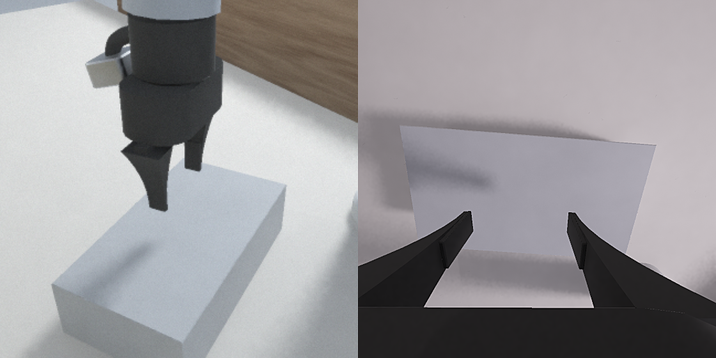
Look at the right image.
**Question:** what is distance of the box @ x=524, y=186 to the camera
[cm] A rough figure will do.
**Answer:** 14cm

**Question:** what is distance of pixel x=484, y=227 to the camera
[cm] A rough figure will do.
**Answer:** 16cm

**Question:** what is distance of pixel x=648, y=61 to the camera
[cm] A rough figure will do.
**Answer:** 17cm

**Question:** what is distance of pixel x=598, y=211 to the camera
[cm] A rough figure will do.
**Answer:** 15cm

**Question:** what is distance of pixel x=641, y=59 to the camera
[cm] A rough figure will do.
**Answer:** 17cm

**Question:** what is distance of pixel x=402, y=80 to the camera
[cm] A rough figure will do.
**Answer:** 18cm

